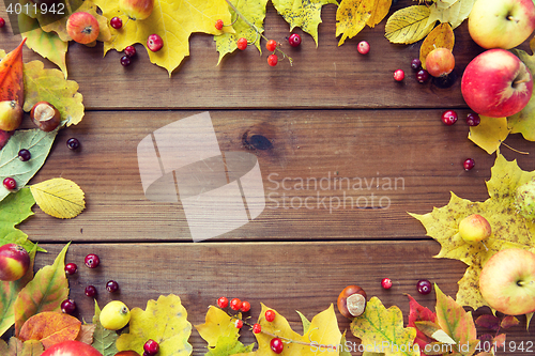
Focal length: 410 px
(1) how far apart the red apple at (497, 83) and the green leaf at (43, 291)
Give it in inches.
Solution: It's about 18.7 in.
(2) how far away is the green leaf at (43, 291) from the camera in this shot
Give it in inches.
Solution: It's 15.7 in away.
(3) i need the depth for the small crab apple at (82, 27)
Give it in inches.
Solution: I'd say 15.5 in.
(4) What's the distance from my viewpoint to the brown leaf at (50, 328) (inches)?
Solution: The depth is 15.3 in.
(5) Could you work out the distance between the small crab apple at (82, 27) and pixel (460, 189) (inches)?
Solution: That's roughly 15.9 in.
